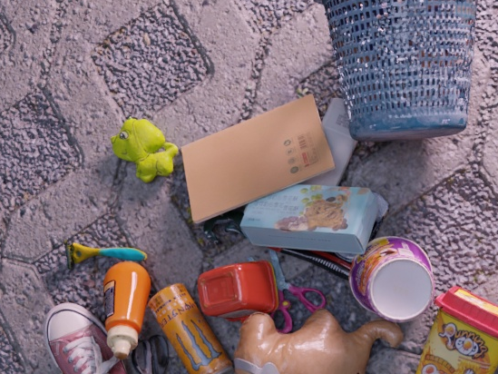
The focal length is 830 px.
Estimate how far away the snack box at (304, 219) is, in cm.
110.9
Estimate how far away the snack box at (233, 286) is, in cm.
112.6
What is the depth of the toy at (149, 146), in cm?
121.5
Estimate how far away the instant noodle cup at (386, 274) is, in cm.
106.7
